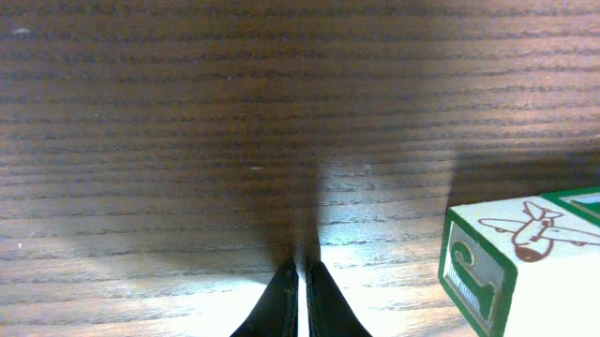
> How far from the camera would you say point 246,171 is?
about 8.2cm
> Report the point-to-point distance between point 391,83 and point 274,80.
about 3.0cm
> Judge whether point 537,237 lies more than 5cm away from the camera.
yes
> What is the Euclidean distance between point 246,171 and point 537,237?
about 7.7cm
